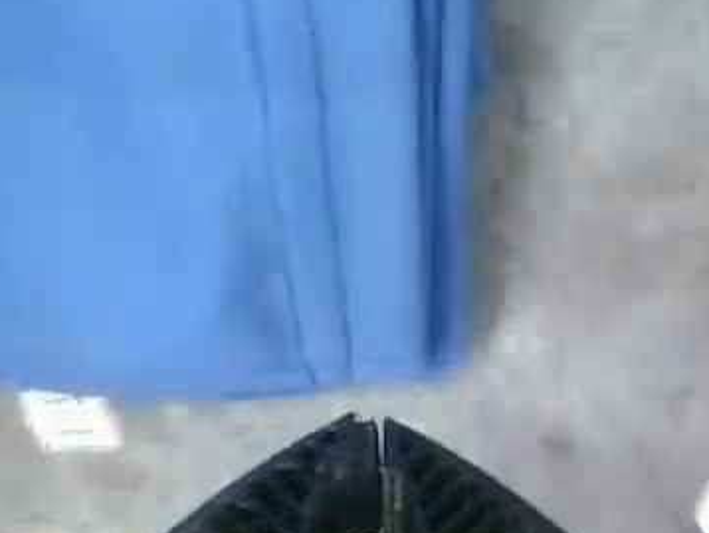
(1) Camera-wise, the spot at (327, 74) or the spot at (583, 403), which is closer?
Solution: The spot at (327, 74).
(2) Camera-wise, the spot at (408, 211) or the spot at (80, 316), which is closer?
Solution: The spot at (408, 211).
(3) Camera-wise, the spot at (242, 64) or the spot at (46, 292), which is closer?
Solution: The spot at (242, 64).
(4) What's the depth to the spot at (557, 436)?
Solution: 159 mm.
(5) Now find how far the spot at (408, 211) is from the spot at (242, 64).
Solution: 31 mm.
